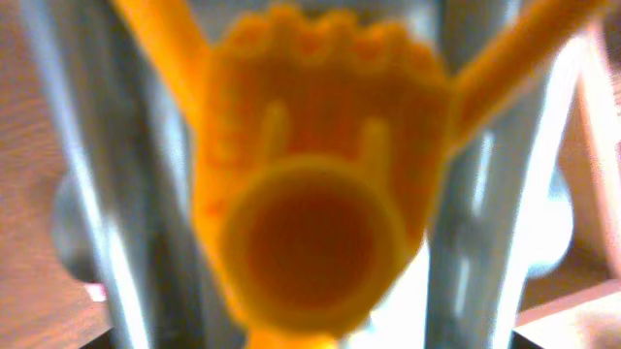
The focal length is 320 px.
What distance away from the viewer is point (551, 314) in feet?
0.632

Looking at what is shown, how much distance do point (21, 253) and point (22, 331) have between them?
7.0cm

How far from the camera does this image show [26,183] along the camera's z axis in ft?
0.828

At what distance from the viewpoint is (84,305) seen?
0.270 m

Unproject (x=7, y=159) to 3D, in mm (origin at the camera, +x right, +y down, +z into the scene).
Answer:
(-243, -13, 249)

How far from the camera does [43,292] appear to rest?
0.266 metres

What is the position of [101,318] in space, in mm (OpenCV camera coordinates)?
(-185, 125, 273)

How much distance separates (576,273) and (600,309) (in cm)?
16.6

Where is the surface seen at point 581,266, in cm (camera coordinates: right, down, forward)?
(18.4, 6.2, 21.3)

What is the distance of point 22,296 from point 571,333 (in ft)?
1.687

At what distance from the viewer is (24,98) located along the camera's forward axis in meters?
0.243

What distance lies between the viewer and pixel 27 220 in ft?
0.841

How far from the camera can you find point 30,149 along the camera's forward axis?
0.249m

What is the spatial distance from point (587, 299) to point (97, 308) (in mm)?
373

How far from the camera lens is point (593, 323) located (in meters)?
0.316

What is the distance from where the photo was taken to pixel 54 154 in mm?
251
